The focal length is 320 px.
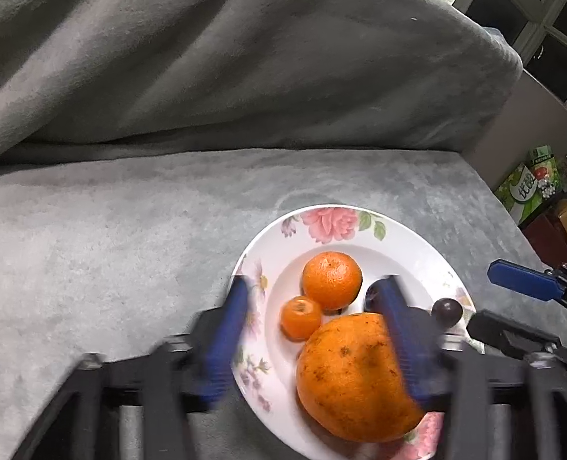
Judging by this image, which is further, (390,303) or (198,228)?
(198,228)

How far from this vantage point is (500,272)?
0.18 metres

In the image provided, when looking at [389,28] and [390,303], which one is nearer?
[390,303]

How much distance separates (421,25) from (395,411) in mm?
305

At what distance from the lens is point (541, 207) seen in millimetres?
587

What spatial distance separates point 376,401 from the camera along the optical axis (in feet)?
0.37

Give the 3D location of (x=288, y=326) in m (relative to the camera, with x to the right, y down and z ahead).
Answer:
(0.002, 0.054, 0.171)

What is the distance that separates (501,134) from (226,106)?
0.53 metres

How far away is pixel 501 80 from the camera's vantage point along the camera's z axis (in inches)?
12.86

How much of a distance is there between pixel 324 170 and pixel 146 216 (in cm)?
17.1

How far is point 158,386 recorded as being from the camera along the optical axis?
0.07m

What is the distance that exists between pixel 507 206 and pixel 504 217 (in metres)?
0.41

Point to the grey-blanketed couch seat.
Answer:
[117, 220]

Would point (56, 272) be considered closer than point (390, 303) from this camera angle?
No

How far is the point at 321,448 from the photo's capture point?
125mm

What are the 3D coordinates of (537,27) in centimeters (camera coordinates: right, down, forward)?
(148.9, -118.0, 110.9)

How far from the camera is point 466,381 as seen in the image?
60 millimetres

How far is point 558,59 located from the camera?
110.2 centimetres
